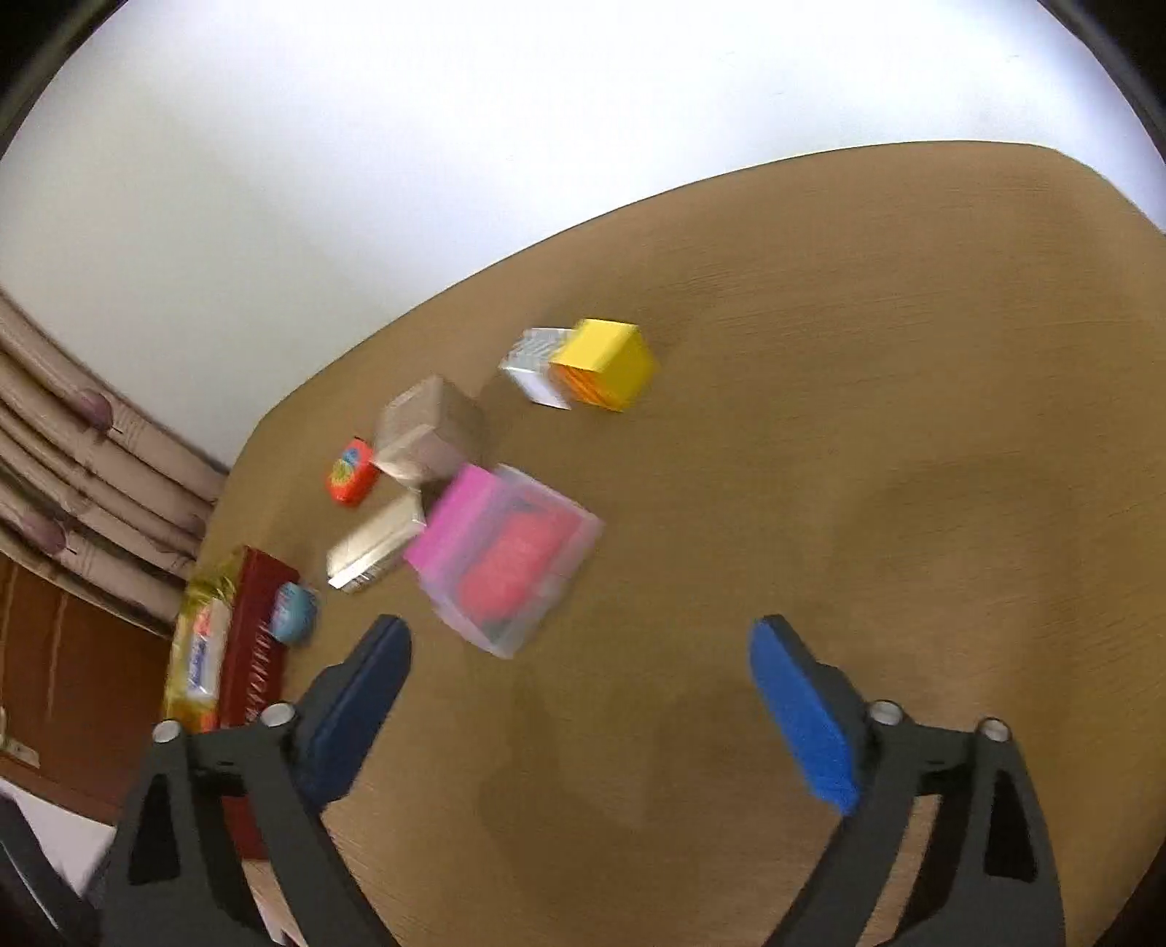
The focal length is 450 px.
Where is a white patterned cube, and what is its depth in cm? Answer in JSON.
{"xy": [536, 365], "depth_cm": 19.9}
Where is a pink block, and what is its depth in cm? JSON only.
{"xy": [456, 521], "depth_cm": 19.2}
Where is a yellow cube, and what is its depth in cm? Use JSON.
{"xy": [605, 365], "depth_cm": 18.0}
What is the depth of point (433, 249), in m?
0.38
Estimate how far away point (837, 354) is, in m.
0.15
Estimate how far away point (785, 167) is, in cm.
23.2
